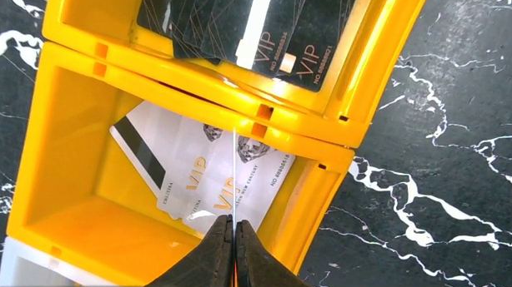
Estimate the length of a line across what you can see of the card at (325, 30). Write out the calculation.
Actual span ≈ 2.9 cm
Edge pixels: (299, 20), (340, 36)
Span in the image = sqrt((340 - 299)^2 + (36 - 20)^2) = 44 px
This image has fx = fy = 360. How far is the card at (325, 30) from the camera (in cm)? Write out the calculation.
Depth = focal length * actual span / span in the image = 360 * 2.9 / 44 = 23.7 cm
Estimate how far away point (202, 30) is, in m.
0.24
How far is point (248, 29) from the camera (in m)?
0.23
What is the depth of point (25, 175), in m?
0.21
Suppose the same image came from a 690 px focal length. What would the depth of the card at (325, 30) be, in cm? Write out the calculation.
Depth = focal length * actual span / span in the image = 690 * 2.9 / 44 = 45.5 cm
